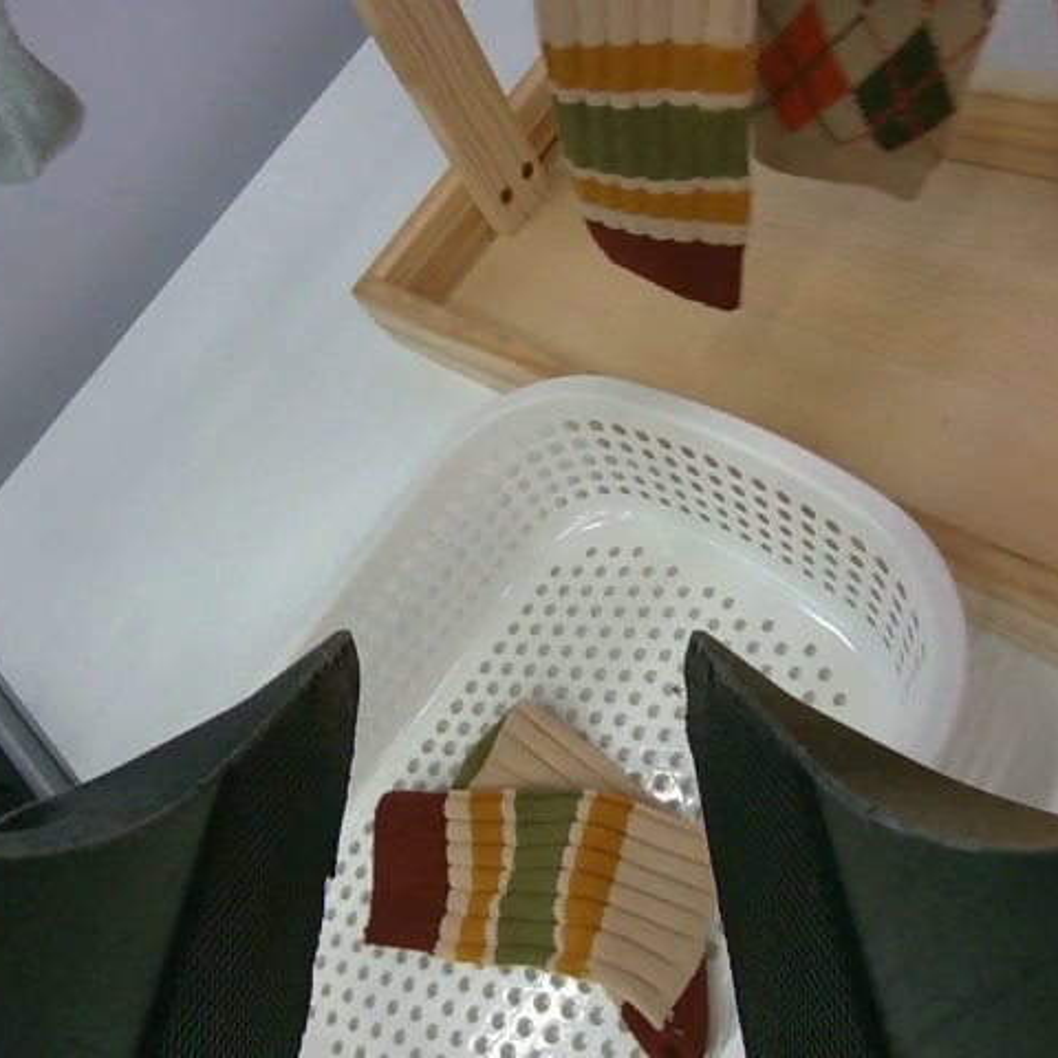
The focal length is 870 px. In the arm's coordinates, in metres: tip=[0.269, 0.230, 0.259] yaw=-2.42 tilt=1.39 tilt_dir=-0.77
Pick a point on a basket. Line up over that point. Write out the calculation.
Basket: at (710, 419)
Going straight down, the gripper lands at: (761, 851)
Error right in the picture ≈ 0.016 m, ignoring height (the point only appears left of the landing spot because of the viewpoint)
Error up in the picture ≈ 0.150 m
Picture right, in the arm's axes = (cos(yaw), sin(yaw)) = (cos(-2.42), sin(-2.42)) = (-0.751, -0.661)
Picture up, in the arm's axes = (-sin(yaw), cos(yaw)) = (0.661, -0.751)
Move = error right · picture right + error up · picture up = 0.016 · (-0.751, -0.661) + 0.150 · (0.661, -0.751) = (0.087, -0.123) m
Goal = tip + move = (0.269, 0.230) + (0.087, -0.123) = (0.356, 0.107) m
Length of the move = √(0.087² + (-0.123)²) = 0.151 m
Lined up before moving (within 0.02 m)? 0.151 ≥ 0.02, so no
